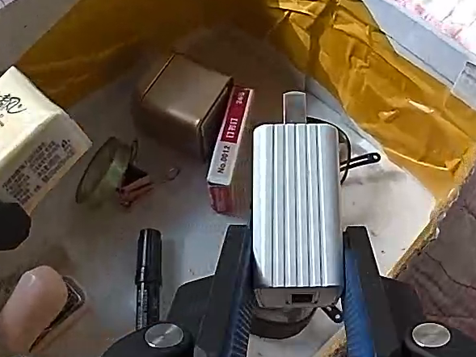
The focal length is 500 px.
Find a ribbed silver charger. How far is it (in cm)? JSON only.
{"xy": [297, 212], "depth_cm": 11.5}
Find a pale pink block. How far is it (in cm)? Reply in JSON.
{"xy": [33, 308], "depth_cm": 22.0}
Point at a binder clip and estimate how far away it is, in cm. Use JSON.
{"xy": [138, 183], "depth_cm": 27.9}
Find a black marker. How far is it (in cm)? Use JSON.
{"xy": [148, 276], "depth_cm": 25.9}
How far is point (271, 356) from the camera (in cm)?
25.1
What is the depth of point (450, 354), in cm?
7.3
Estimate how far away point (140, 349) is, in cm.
7.4
